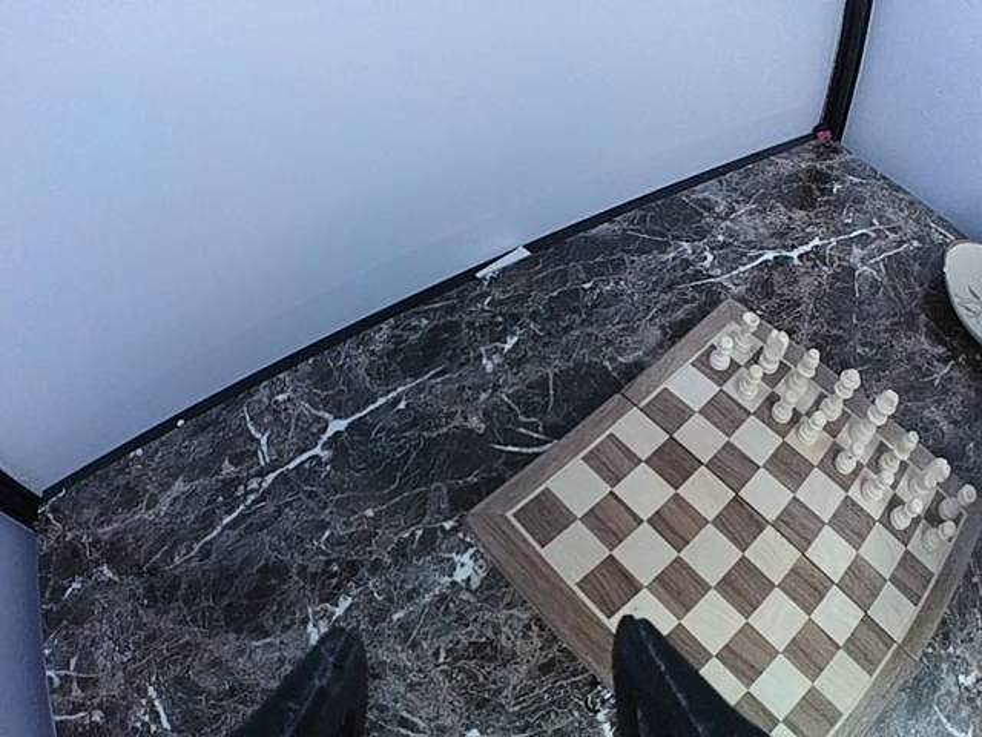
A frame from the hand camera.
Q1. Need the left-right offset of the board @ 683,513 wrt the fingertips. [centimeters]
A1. right by 12.8 cm

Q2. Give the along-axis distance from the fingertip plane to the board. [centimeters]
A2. 18.6 cm

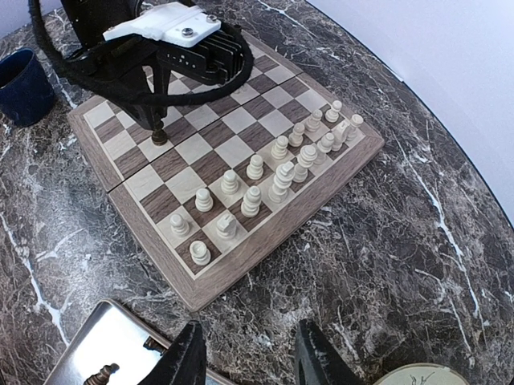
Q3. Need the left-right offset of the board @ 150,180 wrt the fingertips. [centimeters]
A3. left by 9.9 cm

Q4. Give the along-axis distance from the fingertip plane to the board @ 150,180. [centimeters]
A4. 17.7 cm

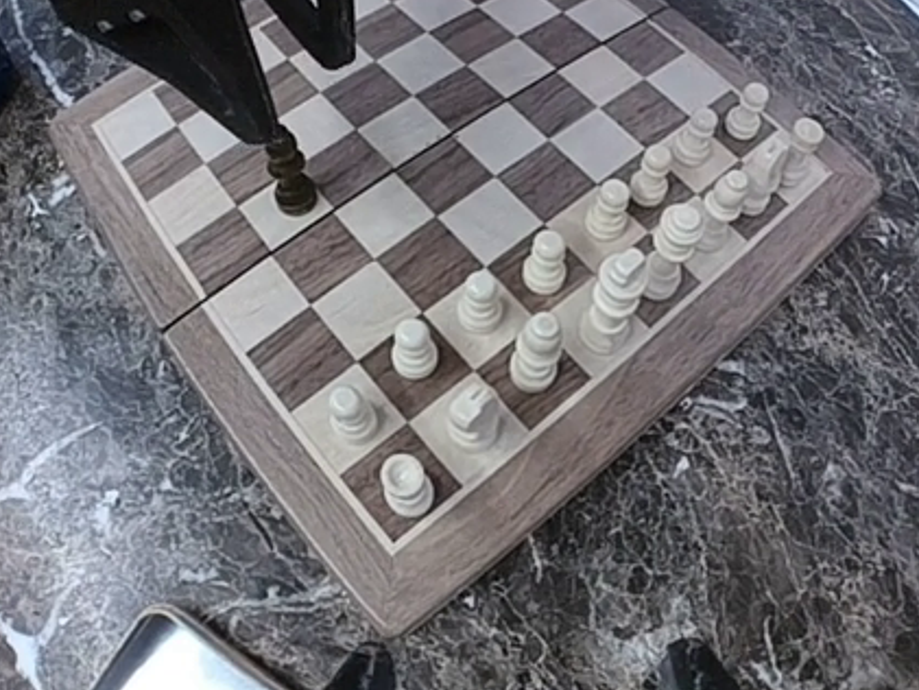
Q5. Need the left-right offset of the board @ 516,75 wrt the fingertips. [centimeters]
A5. left by 0.7 cm

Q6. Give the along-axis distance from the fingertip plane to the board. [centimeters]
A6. 28.3 cm

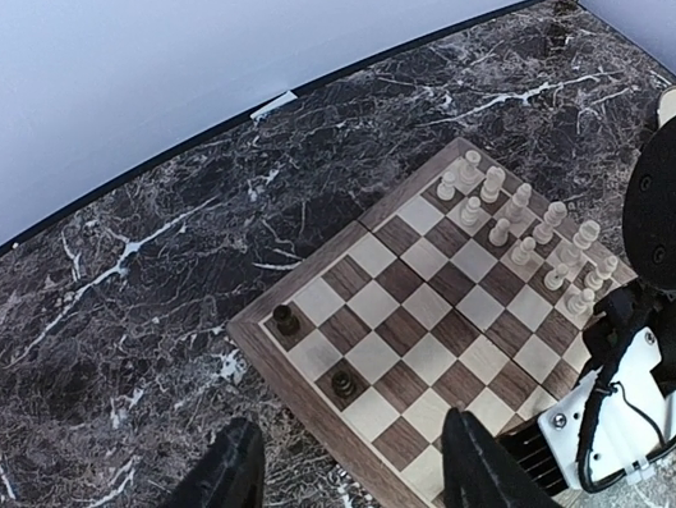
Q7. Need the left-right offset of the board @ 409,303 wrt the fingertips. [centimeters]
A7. right by 4.8 cm

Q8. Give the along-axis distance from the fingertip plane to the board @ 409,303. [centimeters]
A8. 21.1 cm

